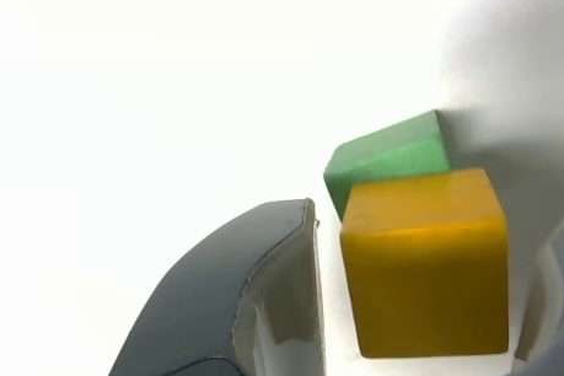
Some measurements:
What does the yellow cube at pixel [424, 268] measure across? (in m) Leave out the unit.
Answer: 0.038
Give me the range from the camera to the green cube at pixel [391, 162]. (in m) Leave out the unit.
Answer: 0.151
